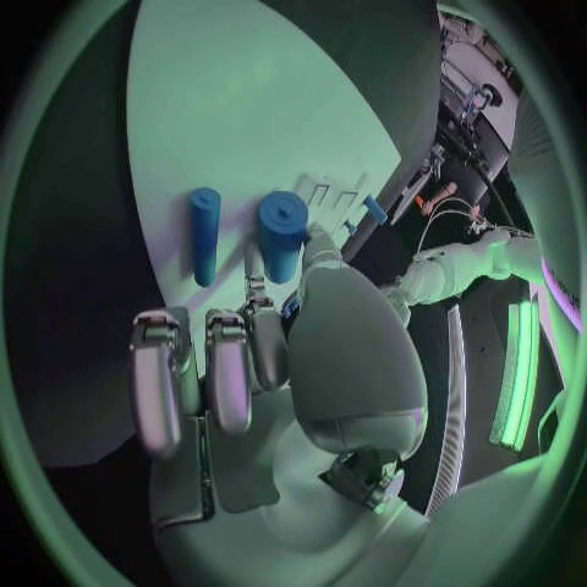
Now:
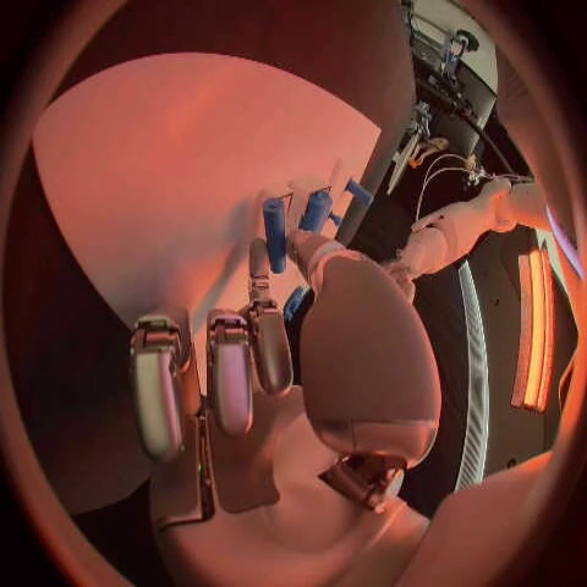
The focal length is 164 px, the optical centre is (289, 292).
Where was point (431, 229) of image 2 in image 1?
[431, 262]
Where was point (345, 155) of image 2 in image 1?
[369, 171]
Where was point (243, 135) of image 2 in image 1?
[305, 115]
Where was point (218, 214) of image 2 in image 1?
[265, 176]
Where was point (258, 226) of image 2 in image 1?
hidden
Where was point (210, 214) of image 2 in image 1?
[259, 173]
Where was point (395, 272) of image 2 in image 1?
[393, 296]
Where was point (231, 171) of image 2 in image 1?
[287, 142]
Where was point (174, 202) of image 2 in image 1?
[235, 143]
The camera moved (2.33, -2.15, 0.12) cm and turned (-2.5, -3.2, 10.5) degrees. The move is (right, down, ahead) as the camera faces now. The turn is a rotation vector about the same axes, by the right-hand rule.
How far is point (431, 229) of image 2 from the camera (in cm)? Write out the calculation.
In image 1: (431, 262)
Lens distortion: too large to triangulate
Estimated depth ≈ 30.4 cm
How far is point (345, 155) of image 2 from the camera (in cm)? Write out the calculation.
In image 1: (369, 171)
Lens distortion: too large to triangulate
Estimated depth ≈ 17.6 cm
